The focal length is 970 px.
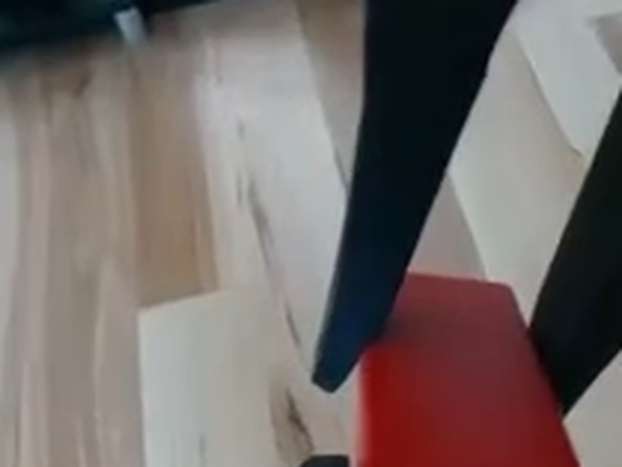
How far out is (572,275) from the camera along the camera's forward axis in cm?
14.4

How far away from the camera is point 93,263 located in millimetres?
408

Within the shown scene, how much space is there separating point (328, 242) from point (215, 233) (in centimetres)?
4.8

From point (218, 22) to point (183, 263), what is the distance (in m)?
0.165

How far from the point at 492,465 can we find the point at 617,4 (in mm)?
402

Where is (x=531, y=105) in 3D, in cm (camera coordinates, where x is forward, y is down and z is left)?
(42.0, -5.6, -9.7)

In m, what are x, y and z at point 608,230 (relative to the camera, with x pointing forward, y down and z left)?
(0.141, -0.001, -0.045)

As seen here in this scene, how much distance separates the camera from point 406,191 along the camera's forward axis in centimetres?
13.5

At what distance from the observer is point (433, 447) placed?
106 millimetres

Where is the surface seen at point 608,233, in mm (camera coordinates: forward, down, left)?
(141, 0, -45)

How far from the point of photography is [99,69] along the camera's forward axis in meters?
0.504

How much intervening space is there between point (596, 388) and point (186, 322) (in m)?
0.155

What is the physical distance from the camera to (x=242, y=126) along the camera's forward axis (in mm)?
450

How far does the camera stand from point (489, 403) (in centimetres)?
11.8

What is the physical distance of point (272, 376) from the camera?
1.137 ft

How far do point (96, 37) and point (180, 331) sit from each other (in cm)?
21.2

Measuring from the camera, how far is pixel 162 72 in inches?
19.39

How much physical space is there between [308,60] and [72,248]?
144mm
